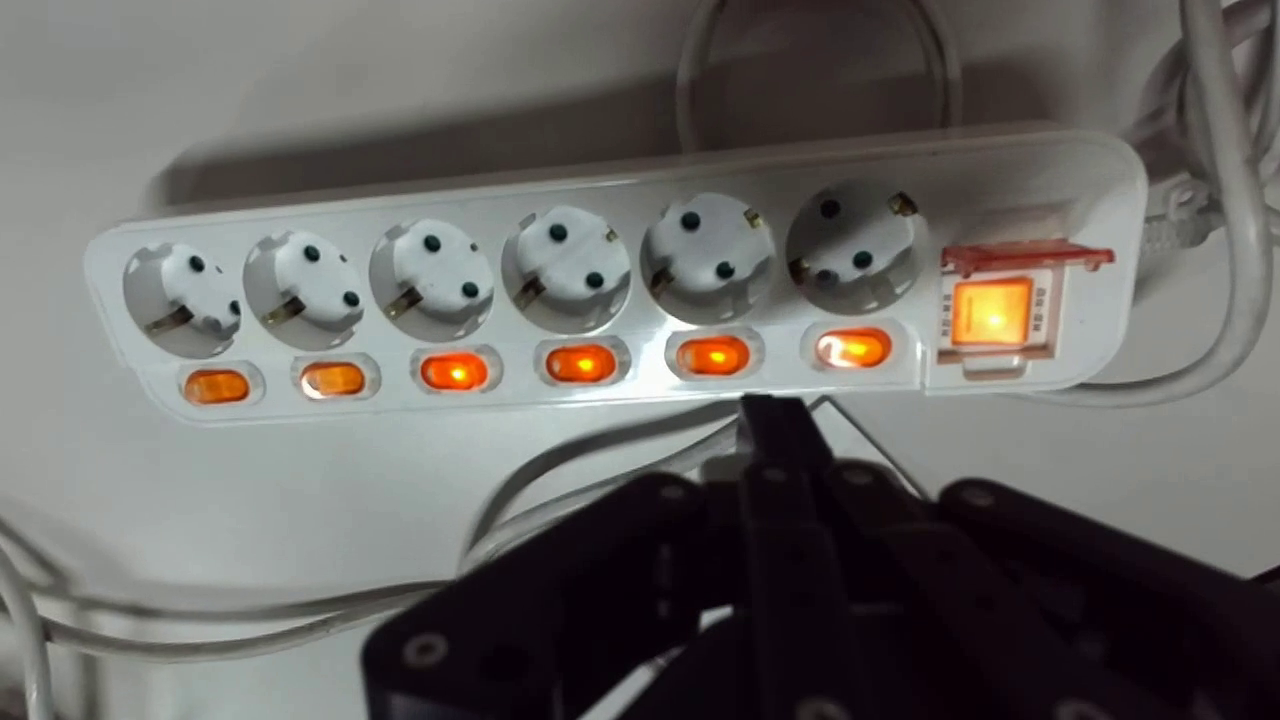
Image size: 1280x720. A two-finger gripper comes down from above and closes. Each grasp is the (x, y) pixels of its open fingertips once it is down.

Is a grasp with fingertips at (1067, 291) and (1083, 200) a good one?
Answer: Yes

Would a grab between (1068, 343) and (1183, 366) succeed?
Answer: No

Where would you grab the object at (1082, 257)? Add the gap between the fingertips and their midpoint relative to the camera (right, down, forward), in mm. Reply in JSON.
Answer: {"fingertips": [[1038, 299], [1076, 186]], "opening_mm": 31, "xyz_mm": [109, -32, 195]}

